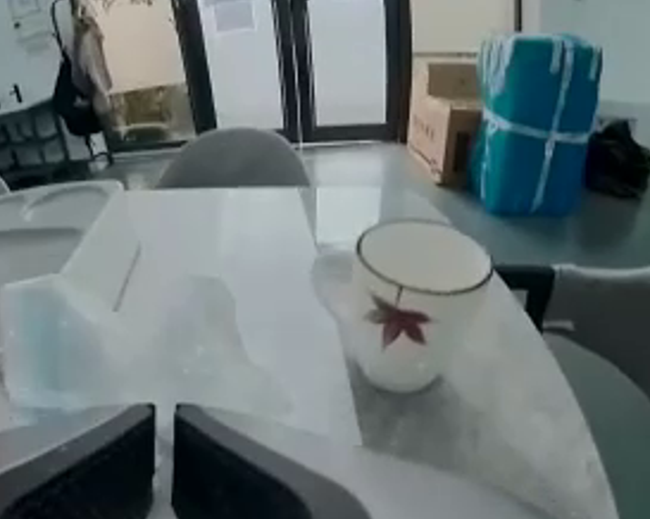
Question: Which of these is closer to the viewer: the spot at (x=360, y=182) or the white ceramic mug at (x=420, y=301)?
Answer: That would be the white ceramic mug at (x=420, y=301).

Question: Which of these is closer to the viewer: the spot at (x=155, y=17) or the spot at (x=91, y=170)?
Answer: That would be the spot at (x=155, y=17).

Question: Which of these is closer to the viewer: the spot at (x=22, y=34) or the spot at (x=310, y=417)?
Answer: That would be the spot at (x=310, y=417).

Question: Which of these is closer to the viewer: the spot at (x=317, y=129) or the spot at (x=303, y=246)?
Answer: That would be the spot at (x=303, y=246).

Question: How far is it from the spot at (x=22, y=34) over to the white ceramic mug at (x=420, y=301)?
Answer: I'd say 3.25 m.

